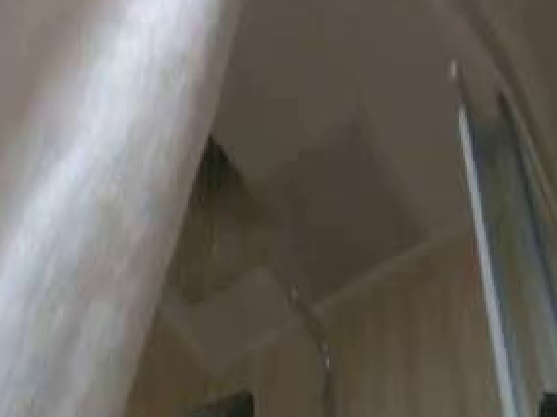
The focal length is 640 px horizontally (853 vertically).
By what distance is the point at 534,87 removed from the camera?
3.653 feet

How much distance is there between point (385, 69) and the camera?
1.13 meters

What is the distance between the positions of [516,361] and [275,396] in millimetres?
970

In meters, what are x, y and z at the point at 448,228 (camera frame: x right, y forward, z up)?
(0.348, 1.273, -0.030)

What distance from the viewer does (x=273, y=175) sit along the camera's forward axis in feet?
4.15

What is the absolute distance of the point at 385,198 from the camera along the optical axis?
1.26 meters

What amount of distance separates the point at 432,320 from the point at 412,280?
0.10 meters

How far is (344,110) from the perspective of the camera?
1.18m

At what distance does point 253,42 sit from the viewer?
113.9 cm

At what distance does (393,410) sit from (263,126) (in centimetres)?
46.0

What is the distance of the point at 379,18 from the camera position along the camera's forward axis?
1.10m

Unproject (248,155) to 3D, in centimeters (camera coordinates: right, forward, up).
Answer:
(-5.3, 126.1, 7.7)

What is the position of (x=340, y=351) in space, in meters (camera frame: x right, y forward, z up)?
(0.131, 1.315, -0.220)

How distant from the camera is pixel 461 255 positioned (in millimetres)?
1238

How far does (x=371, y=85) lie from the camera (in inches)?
45.23
